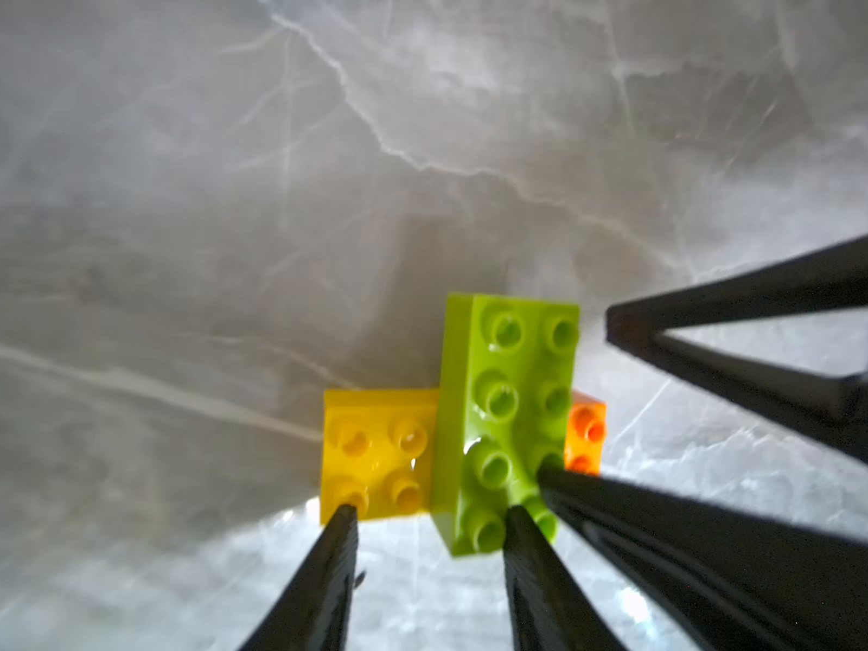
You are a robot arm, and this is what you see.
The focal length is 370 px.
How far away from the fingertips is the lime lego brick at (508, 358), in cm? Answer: About 4.6 centimetres
